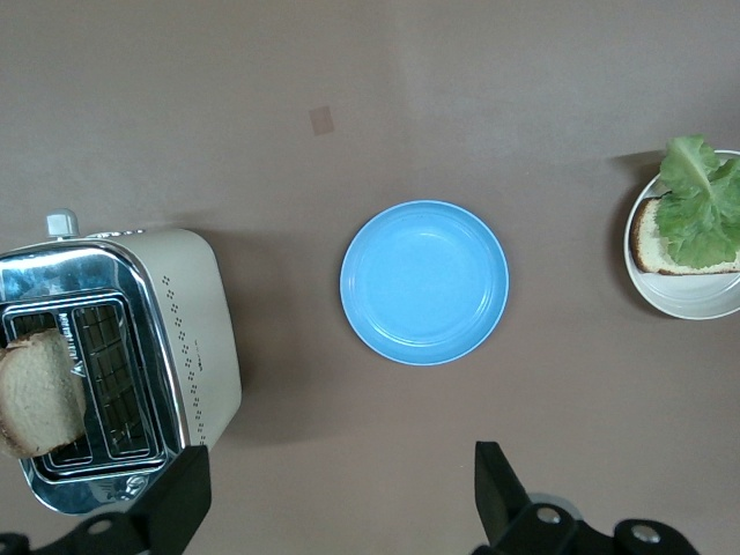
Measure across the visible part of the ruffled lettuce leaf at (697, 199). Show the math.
Real size ~ 15.2 cm
Opposite edges: (697, 135), (697, 268)
Size in the image = 268 - 135 = 133 px
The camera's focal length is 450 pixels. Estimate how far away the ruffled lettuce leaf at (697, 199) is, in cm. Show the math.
Distance from the camera = focal length * real size / size in the image = 450 * 15.2 / 133 = 51.4 cm
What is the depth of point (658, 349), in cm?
56.8
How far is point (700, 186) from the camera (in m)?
0.49
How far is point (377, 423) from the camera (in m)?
0.59
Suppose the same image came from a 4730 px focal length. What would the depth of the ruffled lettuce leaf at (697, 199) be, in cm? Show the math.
Distance from the camera = focal length * real size / size in the image = 4730 * 15.2 / 133 = 540.6 cm
